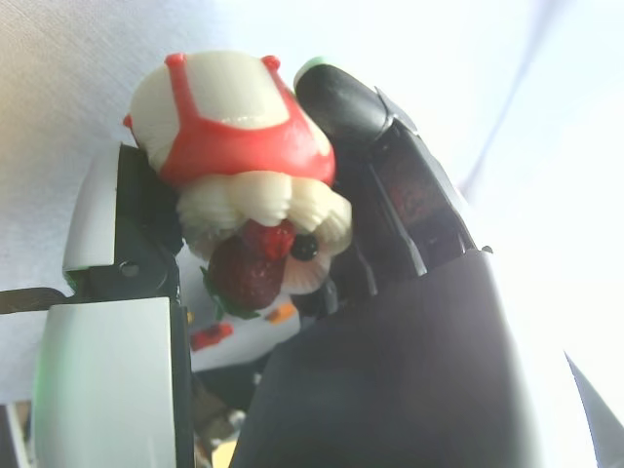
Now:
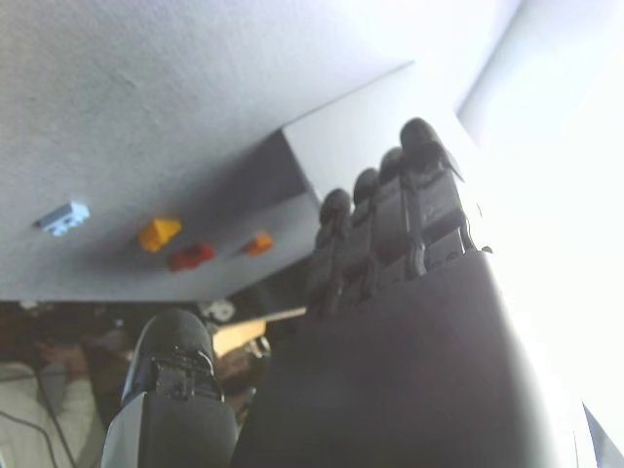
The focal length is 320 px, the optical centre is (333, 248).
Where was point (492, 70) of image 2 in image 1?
[505, 126]
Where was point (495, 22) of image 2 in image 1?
[498, 85]
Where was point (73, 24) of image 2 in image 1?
[26, 194]
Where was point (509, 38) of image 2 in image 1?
[517, 95]
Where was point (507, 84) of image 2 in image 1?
[523, 139]
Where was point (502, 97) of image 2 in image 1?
[520, 152]
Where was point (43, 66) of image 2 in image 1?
[8, 230]
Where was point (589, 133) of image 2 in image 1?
out of view
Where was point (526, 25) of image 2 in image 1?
[534, 82]
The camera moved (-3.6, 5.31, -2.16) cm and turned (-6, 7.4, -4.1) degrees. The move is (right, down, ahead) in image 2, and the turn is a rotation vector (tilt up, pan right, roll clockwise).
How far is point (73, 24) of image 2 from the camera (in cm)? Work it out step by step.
In image 1: (26, 194)
Lens distortion: too large to triangulate
Estimated depth ~ 14.2 cm
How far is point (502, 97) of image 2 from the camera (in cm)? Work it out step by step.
In image 1: (520, 152)
Lens distortion: small
With the camera's turn undone = (520, 152) rotated by (6, -7.4, 4.1) degrees = (481, 134)
Shift in y = 134 - 97 = 37 px
Pixels from centre = 134 - 248 = -114 px
Depth = (focal length * move down - pixels from centre * move ahead) / shift = (320 * 5.31 - (-114) * (-2.16)) / 37 = (1699.2 - 246.24) / 37 = 1452.96 / 37 = 39.3 cm
